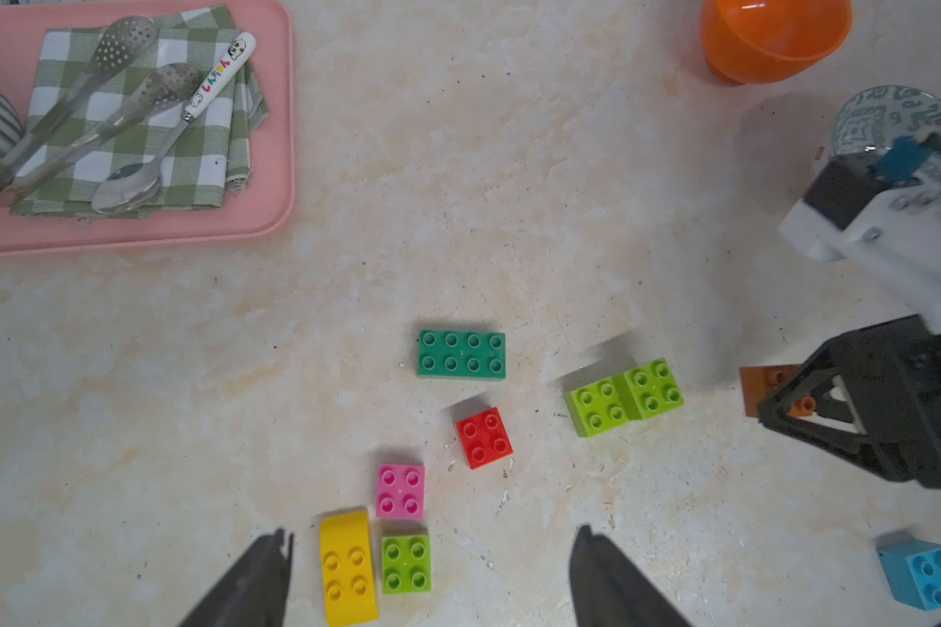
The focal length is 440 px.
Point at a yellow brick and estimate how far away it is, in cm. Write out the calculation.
Position in the image: (345, 531)
Opposite edges: (322, 571), (371, 566)
Apparent span = √((371 - 322)² + (571 - 566)²) = 49 px
Physical span ≈ 3.1 cm
Distance = focal length · physical span / apparent span = 440 · 3.1 / 49 = 27.8 cm
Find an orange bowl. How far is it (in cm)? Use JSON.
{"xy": [778, 12], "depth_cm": 37.5}
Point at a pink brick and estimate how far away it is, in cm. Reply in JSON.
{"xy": [402, 479], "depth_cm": 29.2}
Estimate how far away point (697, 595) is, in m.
0.298
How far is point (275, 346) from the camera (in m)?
0.325
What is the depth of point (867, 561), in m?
0.306
